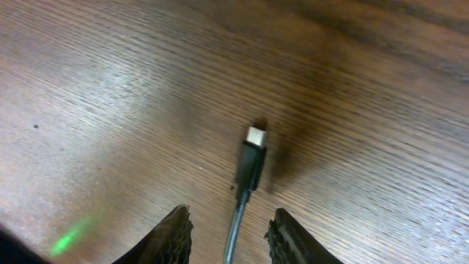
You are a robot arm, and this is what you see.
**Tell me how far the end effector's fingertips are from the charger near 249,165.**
2 centimetres

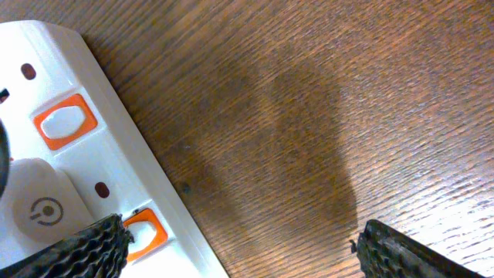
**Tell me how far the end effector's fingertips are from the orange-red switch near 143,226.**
4 centimetres

